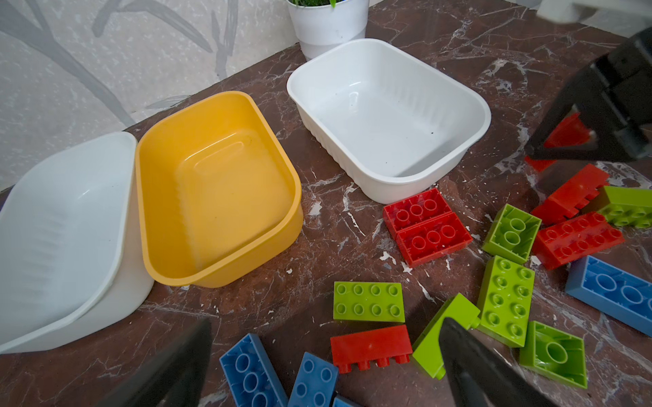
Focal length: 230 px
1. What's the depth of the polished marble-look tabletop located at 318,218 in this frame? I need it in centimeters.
It's 28.5cm away.
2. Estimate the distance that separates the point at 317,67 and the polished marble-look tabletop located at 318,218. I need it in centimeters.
21.9cm
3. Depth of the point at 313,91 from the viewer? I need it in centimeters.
Roughly 36.5cm from the viewpoint.
